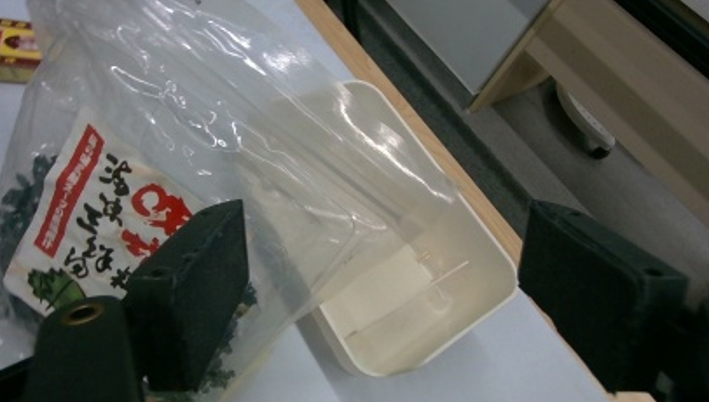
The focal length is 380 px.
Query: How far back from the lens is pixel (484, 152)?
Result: roughly 57.5 in
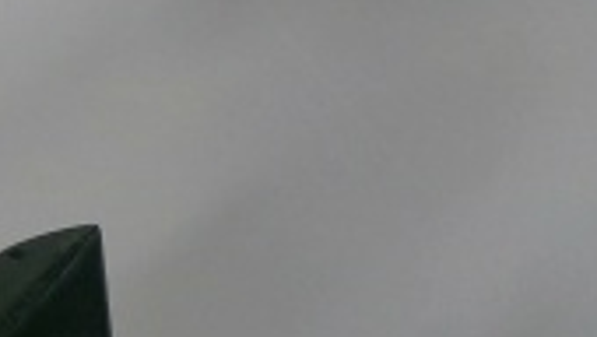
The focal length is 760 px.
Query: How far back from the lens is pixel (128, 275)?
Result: roughly 7.5 in
